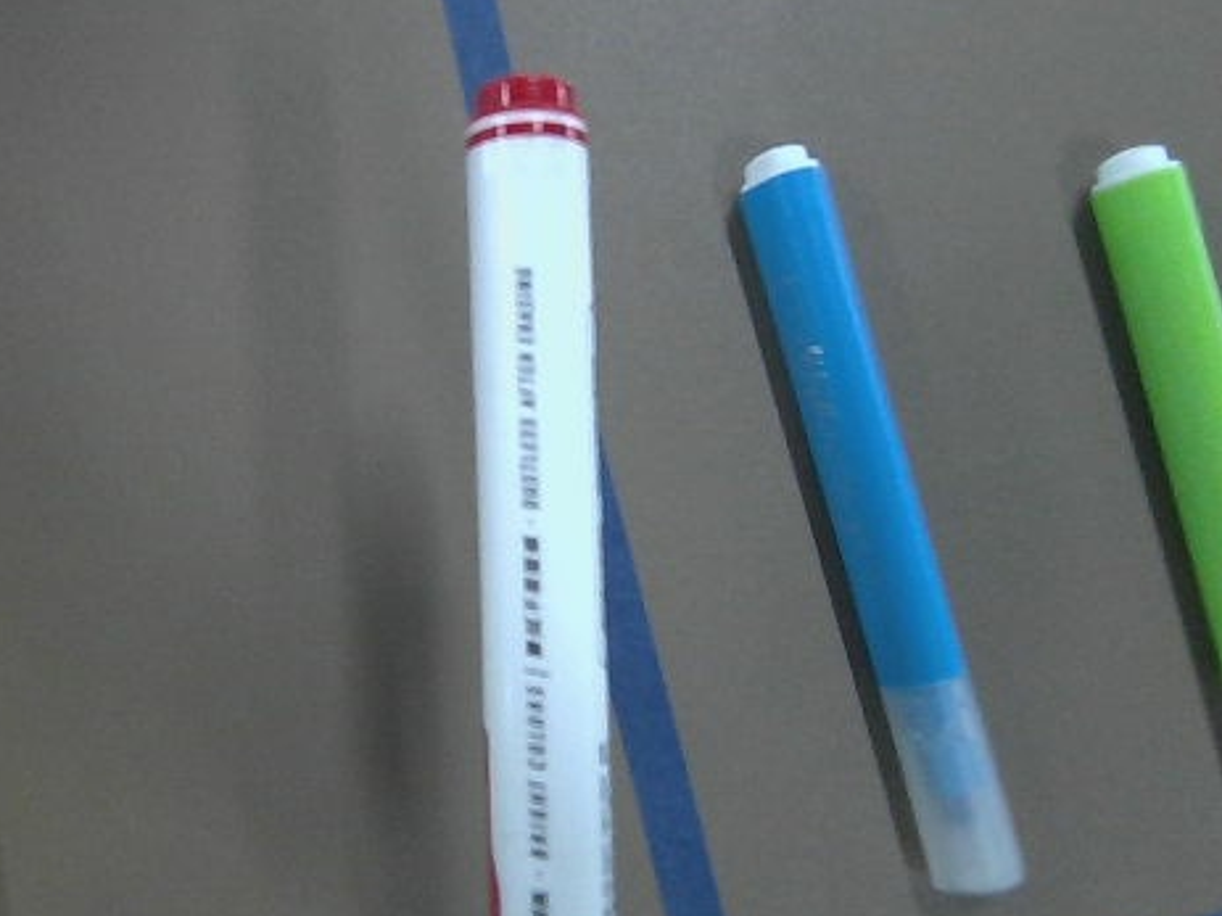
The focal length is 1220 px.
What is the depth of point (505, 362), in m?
0.144
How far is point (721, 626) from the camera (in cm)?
21.8
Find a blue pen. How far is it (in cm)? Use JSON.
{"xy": [967, 827], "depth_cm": 20.5}
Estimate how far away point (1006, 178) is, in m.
0.231
